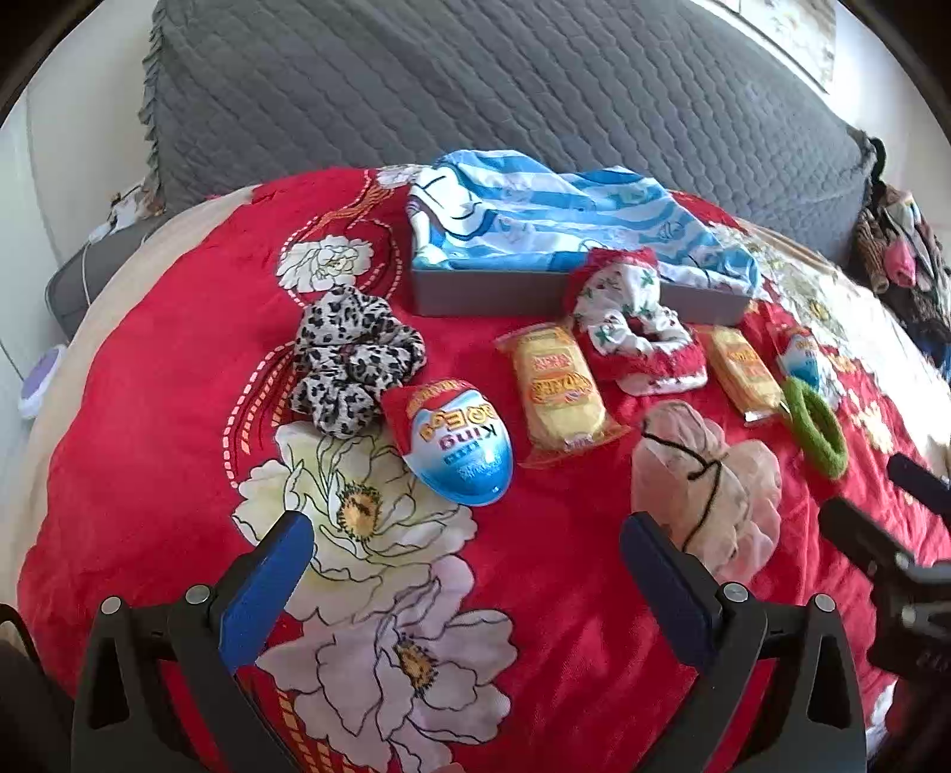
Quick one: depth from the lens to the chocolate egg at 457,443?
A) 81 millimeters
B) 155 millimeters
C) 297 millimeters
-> B) 155 millimeters
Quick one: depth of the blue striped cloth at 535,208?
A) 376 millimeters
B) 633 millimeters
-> A) 376 millimeters
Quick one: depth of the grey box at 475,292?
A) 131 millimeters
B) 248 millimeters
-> B) 248 millimeters
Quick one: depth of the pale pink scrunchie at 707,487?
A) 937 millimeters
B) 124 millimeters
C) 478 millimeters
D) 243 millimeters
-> B) 124 millimeters
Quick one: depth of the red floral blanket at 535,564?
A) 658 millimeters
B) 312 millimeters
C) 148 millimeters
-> C) 148 millimeters
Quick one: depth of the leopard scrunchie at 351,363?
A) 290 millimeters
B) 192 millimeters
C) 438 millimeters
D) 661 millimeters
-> B) 192 millimeters
